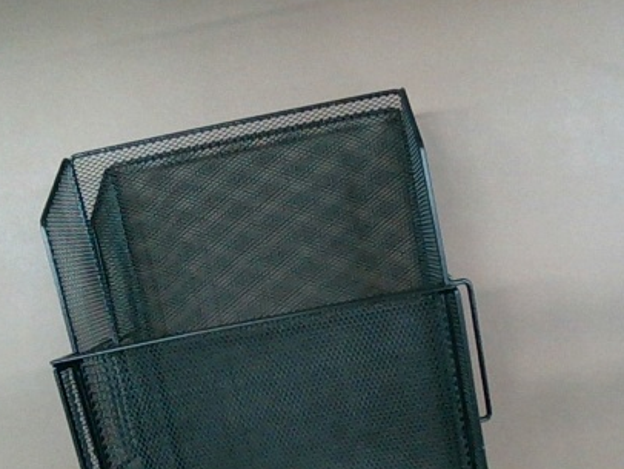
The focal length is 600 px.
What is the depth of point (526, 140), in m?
0.48
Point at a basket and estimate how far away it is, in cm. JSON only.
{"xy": [268, 379], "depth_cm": 50.6}
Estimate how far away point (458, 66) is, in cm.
47.2
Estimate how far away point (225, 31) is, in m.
0.47
